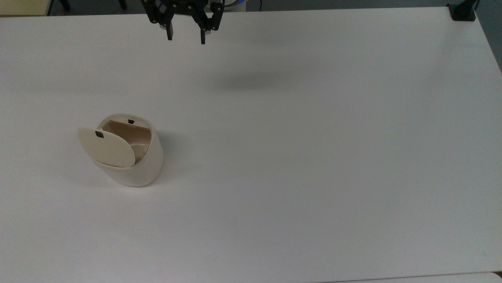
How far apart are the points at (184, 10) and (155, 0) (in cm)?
5.1
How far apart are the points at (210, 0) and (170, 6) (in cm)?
6.7
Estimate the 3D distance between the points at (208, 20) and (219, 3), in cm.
5.4
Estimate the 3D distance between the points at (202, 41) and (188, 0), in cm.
12.0
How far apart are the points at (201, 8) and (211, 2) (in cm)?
2.0
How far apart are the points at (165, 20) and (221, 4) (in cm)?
10.9
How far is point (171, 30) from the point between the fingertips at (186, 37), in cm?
3.3
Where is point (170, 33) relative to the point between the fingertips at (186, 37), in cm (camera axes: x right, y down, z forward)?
-2.8, -0.1, -2.0
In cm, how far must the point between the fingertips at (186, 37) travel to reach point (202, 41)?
3.5
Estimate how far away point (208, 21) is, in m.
0.636
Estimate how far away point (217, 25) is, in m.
0.627
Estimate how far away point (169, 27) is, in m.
0.643
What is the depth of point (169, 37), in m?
0.665
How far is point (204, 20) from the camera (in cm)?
63.8
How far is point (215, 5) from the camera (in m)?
0.595
